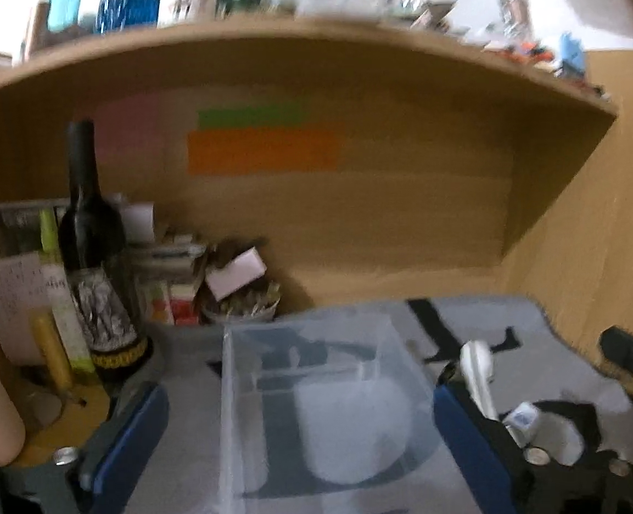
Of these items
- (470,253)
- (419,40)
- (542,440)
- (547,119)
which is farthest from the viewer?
(470,253)

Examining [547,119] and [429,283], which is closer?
[547,119]

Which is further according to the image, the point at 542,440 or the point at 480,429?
the point at 542,440

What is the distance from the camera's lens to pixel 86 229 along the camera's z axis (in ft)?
0.824

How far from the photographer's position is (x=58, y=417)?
0.262 meters

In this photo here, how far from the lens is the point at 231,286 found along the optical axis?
1.348 ft

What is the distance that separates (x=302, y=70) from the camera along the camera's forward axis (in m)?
0.346

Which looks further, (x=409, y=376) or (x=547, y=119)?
(x=547, y=119)

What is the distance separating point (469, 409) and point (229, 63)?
0.346 m

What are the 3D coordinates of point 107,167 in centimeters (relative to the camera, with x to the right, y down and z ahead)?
(-29.0, -13.4, 39.8)

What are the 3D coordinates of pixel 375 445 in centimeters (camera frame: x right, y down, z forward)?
(5.5, 16.7, 26.5)

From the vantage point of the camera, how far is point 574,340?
38.2 cm

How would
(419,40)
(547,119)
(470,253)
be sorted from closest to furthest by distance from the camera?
(419,40) → (547,119) → (470,253)

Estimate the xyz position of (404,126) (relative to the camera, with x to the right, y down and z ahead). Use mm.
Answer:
(130, -194, 461)

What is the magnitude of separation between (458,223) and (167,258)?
0.447 m

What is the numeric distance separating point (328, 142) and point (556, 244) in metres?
0.377

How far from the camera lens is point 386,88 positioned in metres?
0.435

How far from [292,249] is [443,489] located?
37.3 centimetres

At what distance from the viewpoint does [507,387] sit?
33.1 cm

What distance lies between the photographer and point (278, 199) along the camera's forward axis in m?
0.467

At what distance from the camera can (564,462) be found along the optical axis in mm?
216

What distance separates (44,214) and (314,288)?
0.390 m

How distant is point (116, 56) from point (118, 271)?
194 mm
